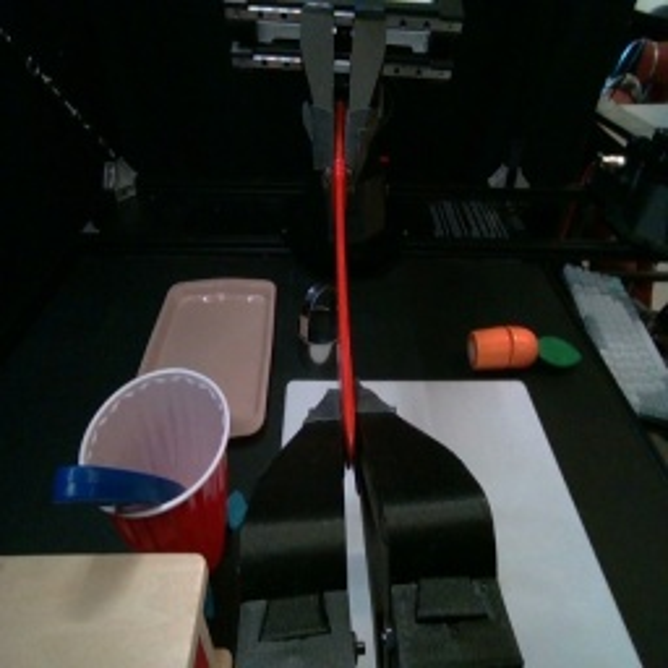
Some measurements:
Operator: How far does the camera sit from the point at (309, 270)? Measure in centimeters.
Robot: 62.8
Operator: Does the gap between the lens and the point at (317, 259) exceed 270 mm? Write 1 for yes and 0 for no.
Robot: 1
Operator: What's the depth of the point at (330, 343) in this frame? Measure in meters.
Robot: 0.482
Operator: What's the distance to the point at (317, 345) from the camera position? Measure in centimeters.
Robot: 48.1
